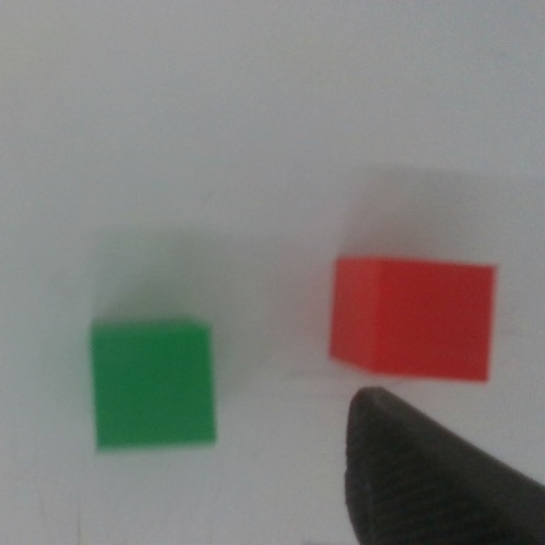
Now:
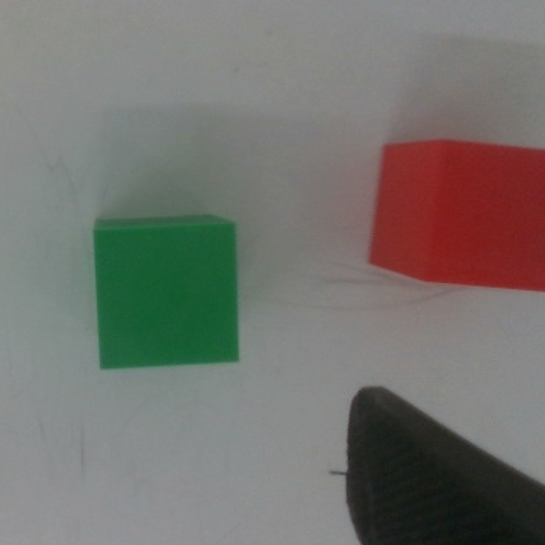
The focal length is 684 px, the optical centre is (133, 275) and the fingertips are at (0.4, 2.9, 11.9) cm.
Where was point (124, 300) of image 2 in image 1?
[118, 391]
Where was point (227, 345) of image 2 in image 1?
[207, 429]
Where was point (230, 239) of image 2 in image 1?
[208, 338]
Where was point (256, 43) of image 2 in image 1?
[225, 174]
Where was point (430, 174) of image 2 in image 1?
[374, 283]
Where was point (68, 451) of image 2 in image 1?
[66, 529]
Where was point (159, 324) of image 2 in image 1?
[148, 411]
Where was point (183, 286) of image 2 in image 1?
[168, 379]
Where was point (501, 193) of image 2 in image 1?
[430, 299]
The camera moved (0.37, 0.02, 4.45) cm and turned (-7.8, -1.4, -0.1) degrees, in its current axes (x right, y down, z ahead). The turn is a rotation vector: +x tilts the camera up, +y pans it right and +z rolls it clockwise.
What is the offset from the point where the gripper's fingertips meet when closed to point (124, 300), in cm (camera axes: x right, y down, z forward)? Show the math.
Same point in image 1: (118, 391)
Lens distortion: small, but the shift is too small to rely on once the turn is undone
Depth ≈ 23.2 cm
Right of the camera = (x − centre x) × depth / focal length = (124 − 133) × 23.2 / 684 = -0.3 cm
Down from the camera = (y − centre y) × depth / focal length = (300 − 275) × 23.2 / 684 = 0.8 cm
From the fingertips = (right, down, depth) − fingertips = (-0.3, 0.8, 23.2) − (0.4, 2.9, 11.9) = (-0.7, -2.1, 11.3) cm
Would closing now pinch that exact spot? no
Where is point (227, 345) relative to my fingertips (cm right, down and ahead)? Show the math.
Same point in image 1: (207, 429)
Lens distortion: small
Corrected for the turn = (207, 429) rotated by (7.8, 1.4, 0.1) degrees = (222, 334)
Shift in y = 334 − 345 = -11 px
Pixels from centre = 334 − 275 = 59 px
Depth = (focal length × move down − pixels from centre × move ahead) / shift = (684 × 0.02 − 59 × 4.45) / (-11) = (13.68 − 262.55) / (-11) = -248.87 / (-11) = 22.6 cm
Right of the camera = (x − centre x) × depth / focal length = (227 − 133) × 22.6 / 684 = 3.1 cm
Down from the camera = (y − centre y) × depth / focal length = (345 − 275) × 22.6 / 684 = 2.3 cm
From the fingertips = (right, down, depth) − fingertips = (3.1, 2.3, 22.6) − (0.4, 2.9, 11.9) = (2.7, -0.6, 10.7) cm
Would closing now pinch that exact spot? no
